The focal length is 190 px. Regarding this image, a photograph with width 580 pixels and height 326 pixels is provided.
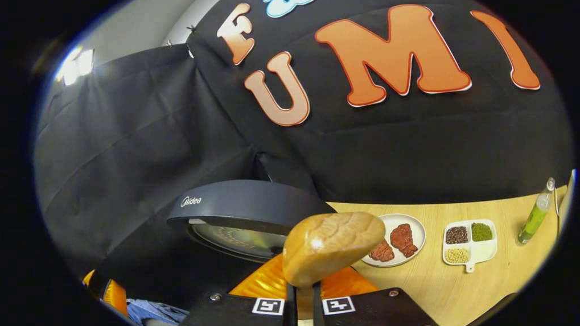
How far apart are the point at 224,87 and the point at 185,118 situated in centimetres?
31.9

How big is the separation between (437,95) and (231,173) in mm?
1061

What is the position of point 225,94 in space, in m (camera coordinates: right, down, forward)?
(-0.347, -0.413, 0.871)

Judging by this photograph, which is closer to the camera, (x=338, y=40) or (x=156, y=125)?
(x=338, y=40)

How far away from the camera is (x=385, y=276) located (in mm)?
305

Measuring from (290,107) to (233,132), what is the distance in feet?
1.633

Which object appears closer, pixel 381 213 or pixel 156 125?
pixel 381 213

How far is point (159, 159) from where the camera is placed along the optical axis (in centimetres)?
75.6

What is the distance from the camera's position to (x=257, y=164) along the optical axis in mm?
1089

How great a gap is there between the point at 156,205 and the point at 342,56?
3.295ft

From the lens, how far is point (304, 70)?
1.716ft

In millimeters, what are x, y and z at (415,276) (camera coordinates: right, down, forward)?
(277, 291, 257)

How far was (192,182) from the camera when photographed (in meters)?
0.866

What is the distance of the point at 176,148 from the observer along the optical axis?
848mm

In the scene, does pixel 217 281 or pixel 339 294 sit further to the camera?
pixel 217 281

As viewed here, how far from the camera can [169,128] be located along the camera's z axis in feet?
2.728

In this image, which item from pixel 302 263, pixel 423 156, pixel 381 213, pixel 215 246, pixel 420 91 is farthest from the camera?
pixel 381 213

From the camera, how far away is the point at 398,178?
1.723ft

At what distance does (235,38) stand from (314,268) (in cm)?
90.4

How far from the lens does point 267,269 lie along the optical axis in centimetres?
10.0

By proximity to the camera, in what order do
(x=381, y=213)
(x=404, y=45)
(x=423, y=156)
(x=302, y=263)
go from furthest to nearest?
(x=381, y=213) > (x=423, y=156) > (x=404, y=45) > (x=302, y=263)

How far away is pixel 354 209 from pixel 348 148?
0.260m

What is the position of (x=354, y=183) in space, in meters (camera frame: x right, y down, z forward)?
(0.248, 0.089, 0.662)
